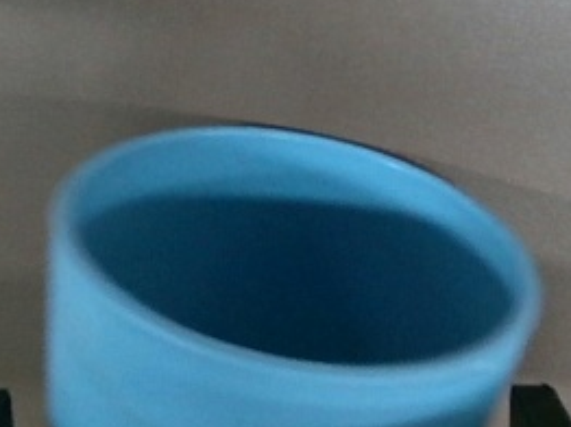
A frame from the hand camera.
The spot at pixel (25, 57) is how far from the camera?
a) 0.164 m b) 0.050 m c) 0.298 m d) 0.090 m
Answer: a) 0.164 m
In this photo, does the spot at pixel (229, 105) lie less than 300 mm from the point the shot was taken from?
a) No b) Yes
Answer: b) Yes
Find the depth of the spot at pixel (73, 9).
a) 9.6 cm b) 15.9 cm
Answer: b) 15.9 cm
